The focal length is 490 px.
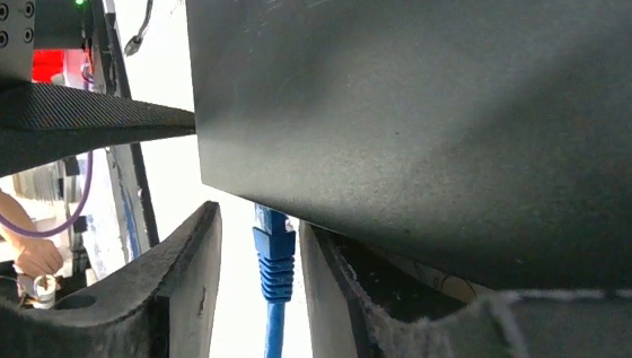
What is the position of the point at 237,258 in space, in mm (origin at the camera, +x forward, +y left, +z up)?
(217, 35, -35)

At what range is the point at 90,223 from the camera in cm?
75.6

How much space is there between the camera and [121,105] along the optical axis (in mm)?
175

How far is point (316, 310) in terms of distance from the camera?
4.36 inches

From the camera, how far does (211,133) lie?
0.15 metres

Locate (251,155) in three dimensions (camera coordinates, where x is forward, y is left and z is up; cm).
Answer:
(12.8, 1.7, 0.6)

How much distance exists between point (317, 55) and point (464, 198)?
0.04m

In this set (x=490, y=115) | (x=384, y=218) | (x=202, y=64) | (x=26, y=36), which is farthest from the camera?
(x=26, y=36)

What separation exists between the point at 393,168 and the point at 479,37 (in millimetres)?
27

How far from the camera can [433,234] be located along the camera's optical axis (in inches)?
3.09

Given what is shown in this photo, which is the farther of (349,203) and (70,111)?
(70,111)

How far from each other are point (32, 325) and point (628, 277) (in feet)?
0.19

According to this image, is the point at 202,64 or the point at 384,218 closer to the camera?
the point at 384,218

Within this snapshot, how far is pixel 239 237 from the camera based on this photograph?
0.690ft

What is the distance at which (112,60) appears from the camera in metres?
0.42

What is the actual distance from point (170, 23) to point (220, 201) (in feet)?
0.35

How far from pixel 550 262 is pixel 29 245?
41.28 inches

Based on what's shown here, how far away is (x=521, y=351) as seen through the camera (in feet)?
0.11

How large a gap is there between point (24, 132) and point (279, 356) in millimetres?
104

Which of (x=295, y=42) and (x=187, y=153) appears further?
(x=187, y=153)

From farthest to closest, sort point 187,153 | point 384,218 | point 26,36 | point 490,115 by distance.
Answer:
point 187,153 > point 26,36 > point 384,218 > point 490,115

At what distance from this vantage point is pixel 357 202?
0.09 meters

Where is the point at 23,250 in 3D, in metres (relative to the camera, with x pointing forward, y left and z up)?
(0.911, 0.576, -0.141)
